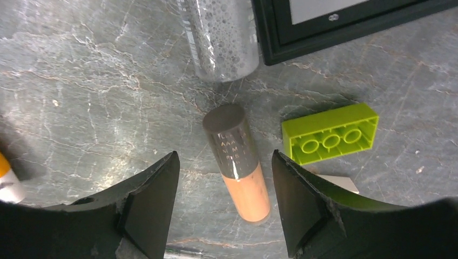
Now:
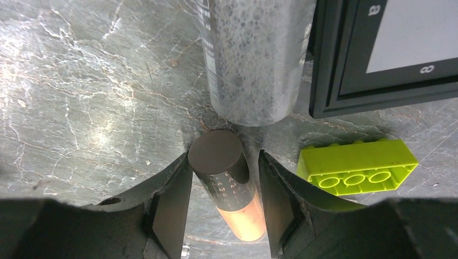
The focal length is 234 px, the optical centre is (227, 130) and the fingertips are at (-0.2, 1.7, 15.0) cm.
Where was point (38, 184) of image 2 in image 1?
[63, 186]
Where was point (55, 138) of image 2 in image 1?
[79, 134]
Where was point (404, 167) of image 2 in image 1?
[368, 122]
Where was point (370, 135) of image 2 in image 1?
[338, 103]
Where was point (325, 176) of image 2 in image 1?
[304, 138]
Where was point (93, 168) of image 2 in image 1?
[109, 162]
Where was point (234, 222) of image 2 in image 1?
[244, 193]
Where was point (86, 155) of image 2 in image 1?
[104, 148]
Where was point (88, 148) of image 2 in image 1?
[105, 141]
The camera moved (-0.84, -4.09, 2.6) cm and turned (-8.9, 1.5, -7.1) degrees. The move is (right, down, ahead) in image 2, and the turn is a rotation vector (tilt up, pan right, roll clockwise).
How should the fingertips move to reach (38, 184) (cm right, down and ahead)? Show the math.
Same point in image 1: (63, 186)
Lens distortion: small
With the camera's turn undone = (63, 186) rotated by (8.9, -1.5, 7.1) degrees = (53, 129)
Disparity in y = 129 - 184 = -55 px
Pixels from centre = 129 - 130 = -1 px
Depth = (focal length * move down - pixels from centre * move ahead) / disparity = (234 * (-4.09) - (-1) * 2.6) / (-55) = (-957.06 - (-2.6)) / (-55) = -954.46 / (-55) = 17.4 cm
Right of the camera ~ -14.3 cm
Down from the camera ~ 4.1 cm
Offset = (right, down, depth) - fingertips = (-14.3, 4.1, 17.4) - (-0.2, 1.7, 15.0) = (-14.1, 2.4, 2.4) cm
Would the fingertips close on that exact spot? no
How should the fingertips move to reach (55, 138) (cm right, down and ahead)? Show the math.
Same point in image 1: (79, 134)
Lens distortion: small
With the camera's turn undone = (79, 134) rotated by (8.9, -1.5, 7.1) degrees = (71, 78)
Disparity in y = 78 - 138 = -60 px
Pixels from centre = 78 - 130 = -52 px
Depth = (focal length * move down - pixels from centre * move ahead) / disparity = (234 * (-4.09) - (-52) * 2.6) / (-60) = (-957.06 - (-135.2)) / (-60) = -821.86 / (-60) = 13.7 cm
Right of the camera = (x - centre x) * depth / focal length = (55 - 227) * 13.7 / 234 = -10.1 cm
Down from the camera = (y - centre y) * depth / focal length = (138 - 130) * 13.7 / 234 = 0.5 cm
Offset = (right, down, depth) - fingertips = (-10.1, 0.5, 13.7) - (-0.2, 1.7, 15.0) = (-9.9, -1.2, -1.3) cm
Would the fingertips close on that exact spot? no
